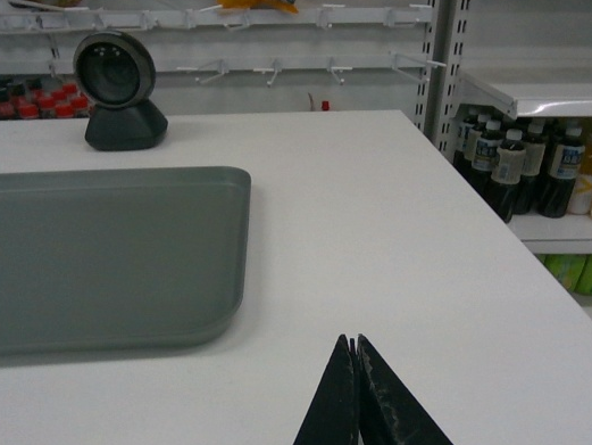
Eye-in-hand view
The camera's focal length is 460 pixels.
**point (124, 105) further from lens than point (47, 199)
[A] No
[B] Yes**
[B] Yes

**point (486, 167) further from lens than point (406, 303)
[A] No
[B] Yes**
[B] Yes

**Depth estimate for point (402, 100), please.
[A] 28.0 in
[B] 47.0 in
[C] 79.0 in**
[B] 47.0 in

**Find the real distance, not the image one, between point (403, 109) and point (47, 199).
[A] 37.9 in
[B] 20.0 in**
[A] 37.9 in

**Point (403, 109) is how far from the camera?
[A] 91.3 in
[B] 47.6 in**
[B] 47.6 in

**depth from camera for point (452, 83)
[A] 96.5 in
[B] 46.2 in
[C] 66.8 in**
[B] 46.2 in

